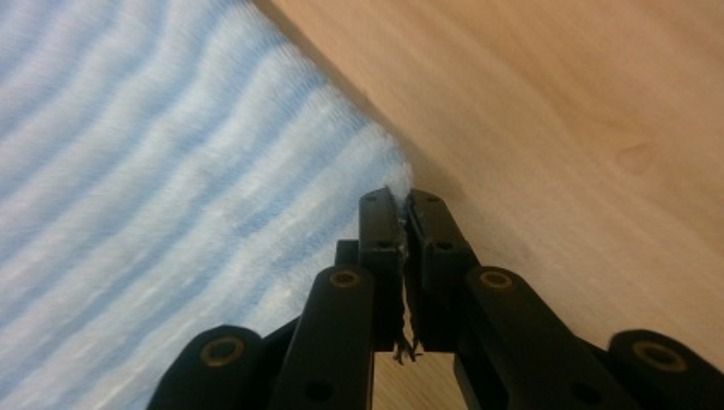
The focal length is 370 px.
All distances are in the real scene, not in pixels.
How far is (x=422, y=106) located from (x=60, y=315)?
0.153 m

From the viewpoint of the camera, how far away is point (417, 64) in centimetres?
14.9

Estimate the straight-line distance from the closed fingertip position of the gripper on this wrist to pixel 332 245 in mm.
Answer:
28

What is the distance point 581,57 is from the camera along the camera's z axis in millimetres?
149

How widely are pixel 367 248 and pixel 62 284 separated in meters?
0.120

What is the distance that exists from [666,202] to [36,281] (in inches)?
9.32

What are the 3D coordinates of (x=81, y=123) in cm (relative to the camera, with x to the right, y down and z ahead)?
(-10.7, -3.1, 14.0)

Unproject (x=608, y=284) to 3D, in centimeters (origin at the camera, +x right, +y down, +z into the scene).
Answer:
(9.4, 3.0, 14.1)

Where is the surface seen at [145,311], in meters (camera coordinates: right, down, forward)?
(-0.076, 0.038, 0.130)

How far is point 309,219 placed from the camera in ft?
0.436

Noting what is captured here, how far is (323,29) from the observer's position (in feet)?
0.495

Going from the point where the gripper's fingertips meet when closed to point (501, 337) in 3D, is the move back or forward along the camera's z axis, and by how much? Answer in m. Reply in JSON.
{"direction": "back", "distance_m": 0.054}

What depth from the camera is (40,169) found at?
0.137 metres

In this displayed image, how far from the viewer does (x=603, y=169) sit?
145mm

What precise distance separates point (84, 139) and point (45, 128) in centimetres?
1.5

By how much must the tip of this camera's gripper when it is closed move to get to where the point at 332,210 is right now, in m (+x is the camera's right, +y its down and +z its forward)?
(-0.019, -0.004, 0.020)

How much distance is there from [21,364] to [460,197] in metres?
0.166

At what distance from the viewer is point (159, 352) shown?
12.8 centimetres

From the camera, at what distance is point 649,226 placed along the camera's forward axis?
0.143 m

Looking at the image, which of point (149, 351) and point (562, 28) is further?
point (562, 28)

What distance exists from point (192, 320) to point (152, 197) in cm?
4.7

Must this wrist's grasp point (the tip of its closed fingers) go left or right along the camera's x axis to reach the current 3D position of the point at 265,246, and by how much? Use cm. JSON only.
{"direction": "left", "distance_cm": 4.3}

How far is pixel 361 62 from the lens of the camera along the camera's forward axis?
14.9 centimetres

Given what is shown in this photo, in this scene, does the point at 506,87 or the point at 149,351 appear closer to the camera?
the point at 149,351
